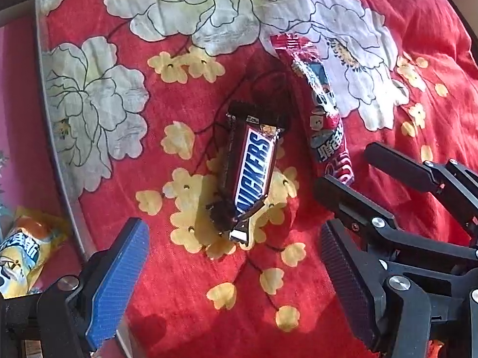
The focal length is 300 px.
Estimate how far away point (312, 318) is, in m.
0.165
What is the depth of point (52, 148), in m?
0.131
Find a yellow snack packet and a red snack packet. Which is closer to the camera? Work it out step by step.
Yellow snack packet: at (12, 268), depth ≈ 9.1 cm
Red snack packet: at (320, 115), depth ≈ 17.7 cm
Depths: 9.1 < 17.7
Closer: yellow snack packet
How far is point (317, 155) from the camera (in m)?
0.182
